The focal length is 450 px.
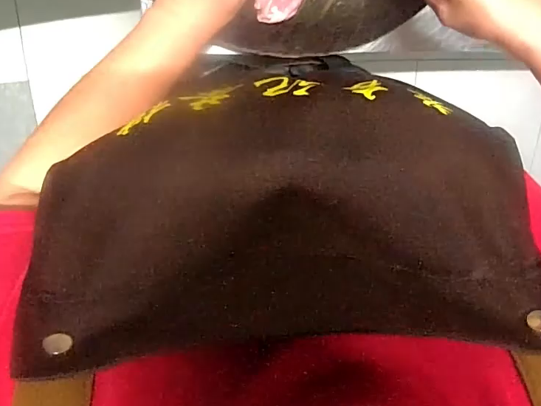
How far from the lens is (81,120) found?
0.30 m

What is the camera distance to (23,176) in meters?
0.28

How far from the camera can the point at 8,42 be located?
1.10m

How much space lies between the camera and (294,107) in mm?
232
